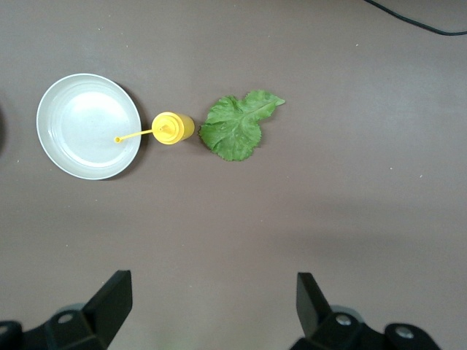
(1) Which is closest to the pincers, the yellow squeeze bottle or the ruffled green lettuce leaf?
Solution: the yellow squeeze bottle
